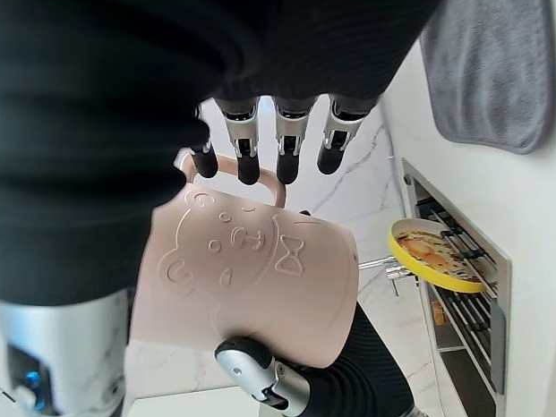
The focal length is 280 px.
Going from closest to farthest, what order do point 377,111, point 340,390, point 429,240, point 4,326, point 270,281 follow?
point 4,326 → point 270,281 → point 340,390 → point 429,240 → point 377,111

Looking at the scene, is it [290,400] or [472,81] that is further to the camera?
[472,81]

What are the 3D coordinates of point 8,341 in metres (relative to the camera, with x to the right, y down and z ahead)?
(-0.066, 0.032, 0.064)

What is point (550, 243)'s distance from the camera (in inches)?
9.68

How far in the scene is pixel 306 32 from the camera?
64 mm

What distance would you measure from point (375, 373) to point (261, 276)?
0.123 metres

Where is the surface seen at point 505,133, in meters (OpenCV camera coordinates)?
(0.200, -0.065, 0.263)

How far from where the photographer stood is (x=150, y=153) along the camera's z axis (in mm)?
60

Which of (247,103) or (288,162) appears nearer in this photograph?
(247,103)

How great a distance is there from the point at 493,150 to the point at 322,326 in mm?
276

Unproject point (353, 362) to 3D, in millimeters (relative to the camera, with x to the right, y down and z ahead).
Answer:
(51, 107, 194)

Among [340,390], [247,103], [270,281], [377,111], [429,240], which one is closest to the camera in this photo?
[247,103]

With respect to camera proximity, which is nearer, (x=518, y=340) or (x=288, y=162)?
(x=288, y=162)

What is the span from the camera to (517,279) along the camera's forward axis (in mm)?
306

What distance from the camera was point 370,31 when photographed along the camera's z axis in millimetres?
66

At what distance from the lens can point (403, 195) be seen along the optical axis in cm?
84.4

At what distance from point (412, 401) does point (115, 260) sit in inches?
9.17

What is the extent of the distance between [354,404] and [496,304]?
286 millimetres

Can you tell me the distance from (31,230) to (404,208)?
92.4cm

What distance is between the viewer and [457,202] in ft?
1.398

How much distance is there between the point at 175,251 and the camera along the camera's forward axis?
14.2 cm

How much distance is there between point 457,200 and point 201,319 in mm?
414

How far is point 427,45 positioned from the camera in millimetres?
393
